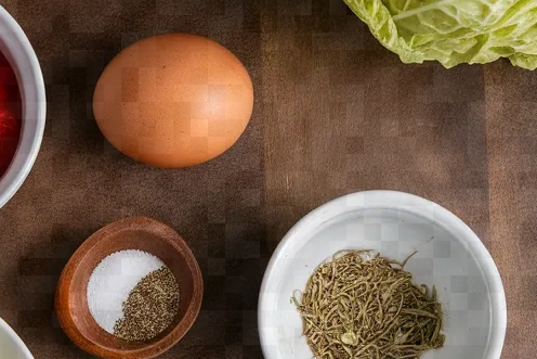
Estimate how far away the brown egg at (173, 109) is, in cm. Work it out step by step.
Endpoints: (92, 100), (253, 100)
Real span ≈ 5.6 cm
Span in pixels = 253 − 92 = 161 px
Focal length ≈ 1510 px
Depth = focal length × real span / span in pixels = 1510 × 5.6 / 161 = 52.5 cm
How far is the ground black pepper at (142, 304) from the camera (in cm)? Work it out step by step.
Endpoints: (171, 272), (130, 344)
Real span ≈ 3.1 cm
Span in pixels = √((171 − 130)² + (344 − 272)²) = 83 px
Depth = focal length × real span / span in pixels = 1510 × 3.1 / 83 = 56.4 cm
